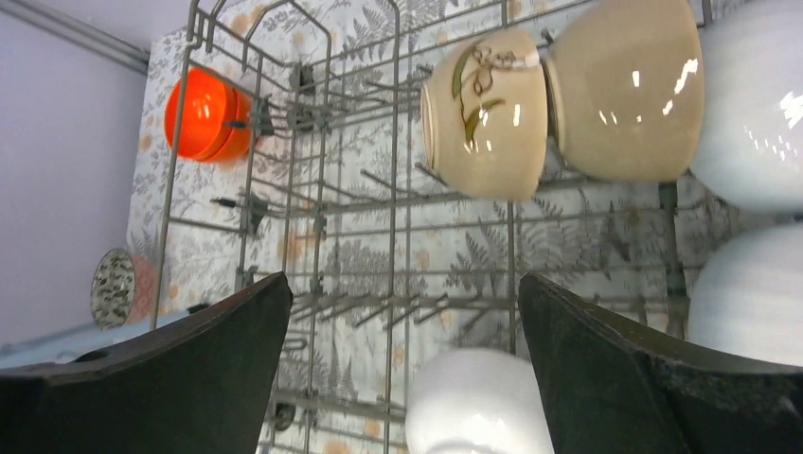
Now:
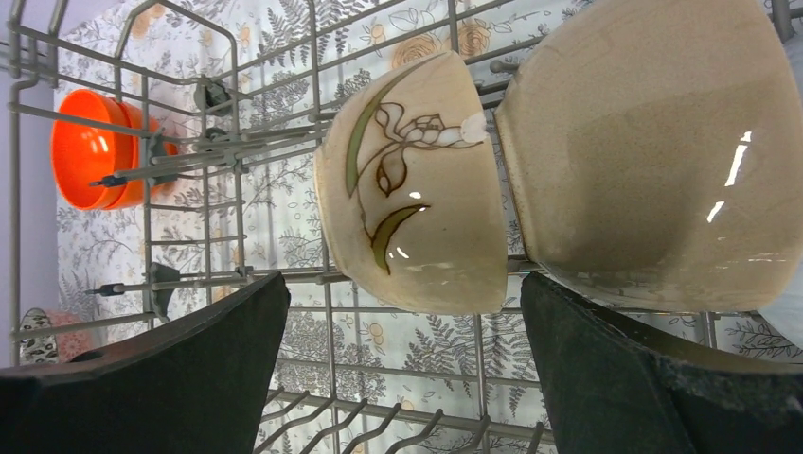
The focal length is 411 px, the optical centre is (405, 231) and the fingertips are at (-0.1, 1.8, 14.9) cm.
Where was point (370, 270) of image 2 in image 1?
[460, 145]
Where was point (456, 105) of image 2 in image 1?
[522, 47]
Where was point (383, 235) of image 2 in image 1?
[473, 120]
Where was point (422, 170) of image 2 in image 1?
[501, 81]
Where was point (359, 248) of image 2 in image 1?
[456, 130]
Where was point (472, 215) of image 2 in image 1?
[530, 107]
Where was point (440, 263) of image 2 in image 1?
[506, 139]
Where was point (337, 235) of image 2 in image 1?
[440, 125]
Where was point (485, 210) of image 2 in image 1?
[537, 104]
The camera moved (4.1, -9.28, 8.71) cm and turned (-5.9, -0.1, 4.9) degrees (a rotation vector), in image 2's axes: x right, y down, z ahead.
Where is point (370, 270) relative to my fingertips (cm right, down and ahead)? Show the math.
Same point in image 1: (460, 145)
Lens distortion: small
Without the rotation = (460, 145) rotated by (5.9, 0.1, -4.9) degrees = (453, 95)
Disparity in y = 95 − 270 = -175 px
Pixels from centre = 95 − 231 = -136 px
Depth = (focal length × move down − pixels from centre × move ahead) / disparity = (411 × (-9.28) − (-136) × 8.71) / (-175) = (-3814.08 − (-1184.56)) / (-175) = -2629.52 / (-175) = 15.0 cm
Right of the camera = (x − centre x) × depth / focal length = (370 − 405) × 15.0 / 411 = -1.3 cm
Down from the camera = (y − centre y) × depth / focal length = (270 − 231) × 15.0 / 411 = 1.4 cm
Offset = (right, down, depth) − fingertips = (-1.3, 1.4, 15.0) − (-0.1, 1.8, 14.9) = (-1.2, -0.4, 0.1) cm
Between the fingers? yes
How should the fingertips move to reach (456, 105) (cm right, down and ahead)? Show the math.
Same point in image 1: (522, 47)
Lens distortion: small
Without the rotation = (522, 47) rotated by (5.9, 0.1, -4.9) degrees = (510, -17)
Disparity in y = -17 − 105 = -122 px
Pixels from centre = -17 − 231 = -248 px
Depth = (focal length × move down − pixels from centre × move ahead) / disparity = (411 × (-9.28) − (-248) × 8.71) / (-122) = (-3814.08 − (-2160.08)) / (-122) = -1654 / (-122) = 13.6 cm
Right of the camera = (x − centre x) × depth / focal length = (456 − 405) × 13.6 / 411 = 1.7 cm
Down from the camera = (y − centre y) × depth / focal length = (105 − 231) × 13.6 / 411 = -4.2 cm
Offset = (right, down, depth) − fingertips = (1.7, -4.2, 13.6) − (-0.1, 1.8, 14.9) = (1.8, -6.0, -1.3) cm
Between the fingers? no
